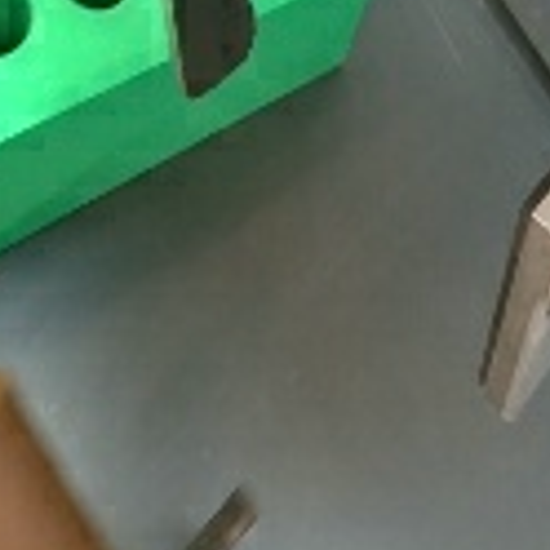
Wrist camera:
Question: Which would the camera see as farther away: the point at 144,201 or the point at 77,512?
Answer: The point at 144,201.

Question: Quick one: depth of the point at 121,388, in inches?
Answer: ~9.0 inches.

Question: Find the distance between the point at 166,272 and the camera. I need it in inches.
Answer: ~9.6 inches.

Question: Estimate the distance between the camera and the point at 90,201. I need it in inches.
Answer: ~9.7 inches.

